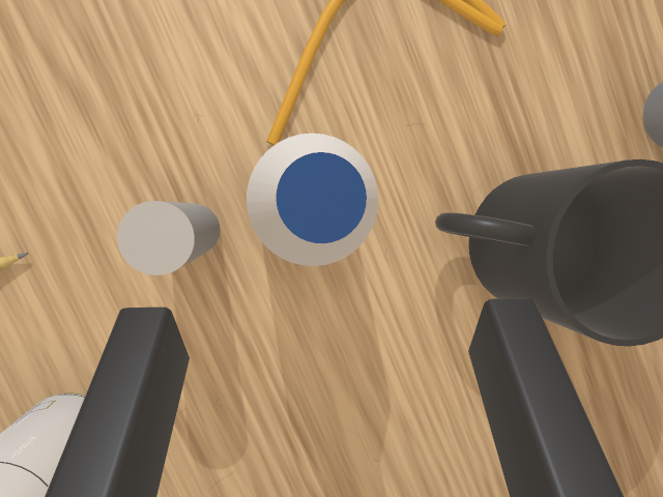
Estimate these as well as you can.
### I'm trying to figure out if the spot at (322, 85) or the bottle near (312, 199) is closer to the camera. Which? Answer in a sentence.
Depth-wise, of the spot at (322, 85) and the bottle near (312, 199), the nearer is the bottle near (312, 199).

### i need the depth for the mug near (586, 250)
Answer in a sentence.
From the viewpoint of this photo, the mug near (586, 250) is 28.8 centimetres away.

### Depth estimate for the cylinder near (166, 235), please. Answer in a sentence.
The picture puts the cylinder near (166, 235) at a depth of 18.3 centimetres.

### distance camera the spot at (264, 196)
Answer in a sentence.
The range from the camera to the spot at (264, 196) is 17.3 centimetres.

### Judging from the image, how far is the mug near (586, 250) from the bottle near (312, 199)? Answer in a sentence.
The straight-line distance between the mug near (586, 250) and the bottle near (312, 199) is 21.6 centimetres.

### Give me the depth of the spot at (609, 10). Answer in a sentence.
The estimated depth of the spot at (609, 10) from the camera is 28.1 centimetres.

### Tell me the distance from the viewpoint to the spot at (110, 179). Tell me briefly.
The scene depth at the spot at (110, 179) is 25.6 centimetres.

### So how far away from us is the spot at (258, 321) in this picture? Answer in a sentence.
The distance between the camera and the spot at (258, 321) comes out to 27.2 centimetres.

